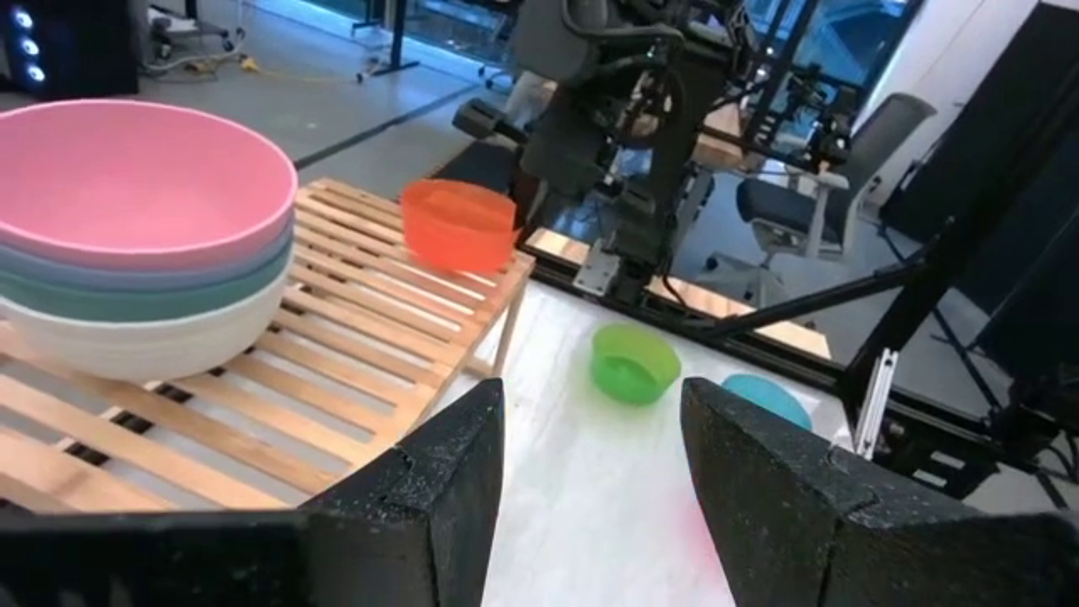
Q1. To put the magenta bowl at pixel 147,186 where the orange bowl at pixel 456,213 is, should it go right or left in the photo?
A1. right

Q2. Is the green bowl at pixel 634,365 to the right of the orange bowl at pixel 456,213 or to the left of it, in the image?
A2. right

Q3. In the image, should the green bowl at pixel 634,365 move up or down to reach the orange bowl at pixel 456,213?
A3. up

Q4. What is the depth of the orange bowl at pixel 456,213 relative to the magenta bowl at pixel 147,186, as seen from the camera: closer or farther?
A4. farther

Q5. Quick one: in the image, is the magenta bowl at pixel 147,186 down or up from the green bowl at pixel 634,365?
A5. up

